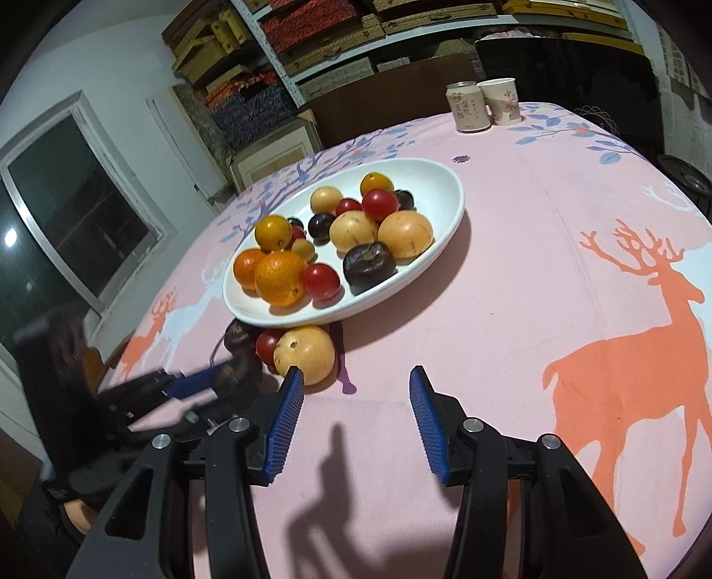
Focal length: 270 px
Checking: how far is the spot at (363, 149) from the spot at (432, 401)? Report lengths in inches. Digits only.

21.0

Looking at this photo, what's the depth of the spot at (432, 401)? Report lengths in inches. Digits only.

3.6

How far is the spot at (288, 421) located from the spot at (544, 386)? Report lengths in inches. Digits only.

5.0

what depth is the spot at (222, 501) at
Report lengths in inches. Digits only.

1.8

